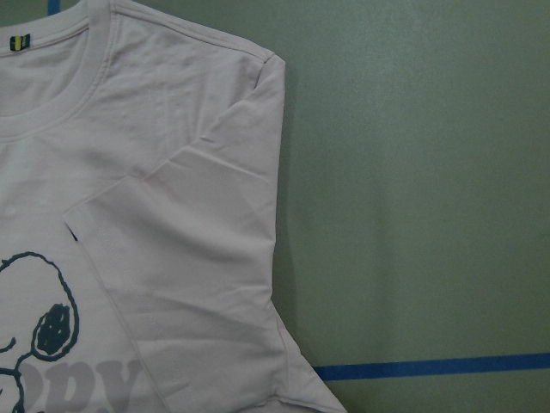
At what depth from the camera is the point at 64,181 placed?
297 millimetres

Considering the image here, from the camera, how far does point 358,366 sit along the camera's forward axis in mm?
268

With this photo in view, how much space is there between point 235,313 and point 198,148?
12.0 cm

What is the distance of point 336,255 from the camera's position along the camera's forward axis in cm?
27.6

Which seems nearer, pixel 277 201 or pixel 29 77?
pixel 277 201

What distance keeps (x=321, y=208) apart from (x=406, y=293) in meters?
0.081

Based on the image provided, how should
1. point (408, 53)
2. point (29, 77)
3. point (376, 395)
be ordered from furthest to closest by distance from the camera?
point (29, 77) > point (408, 53) > point (376, 395)

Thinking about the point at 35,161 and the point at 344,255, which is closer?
the point at 344,255

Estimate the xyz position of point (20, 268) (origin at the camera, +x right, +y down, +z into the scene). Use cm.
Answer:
(-19.0, 4.7, 29.4)

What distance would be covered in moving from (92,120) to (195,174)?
0.300 feet

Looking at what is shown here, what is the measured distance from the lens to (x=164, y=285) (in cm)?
28.0

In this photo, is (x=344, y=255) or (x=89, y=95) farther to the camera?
(x=89, y=95)

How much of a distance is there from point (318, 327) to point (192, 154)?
15.2cm

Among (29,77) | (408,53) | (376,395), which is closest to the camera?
(376,395)

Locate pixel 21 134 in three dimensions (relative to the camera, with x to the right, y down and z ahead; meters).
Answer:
(-0.195, -0.054, 0.304)

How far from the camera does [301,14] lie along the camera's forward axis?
29.5 centimetres

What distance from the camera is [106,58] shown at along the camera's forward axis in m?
0.303

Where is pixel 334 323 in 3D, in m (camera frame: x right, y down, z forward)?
(0.040, 0.081, 0.272)

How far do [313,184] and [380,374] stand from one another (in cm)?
13.6

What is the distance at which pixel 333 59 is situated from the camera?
29.0 centimetres

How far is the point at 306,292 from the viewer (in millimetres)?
276

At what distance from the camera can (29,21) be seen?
31.3 cm

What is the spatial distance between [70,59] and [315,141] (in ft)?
0.656
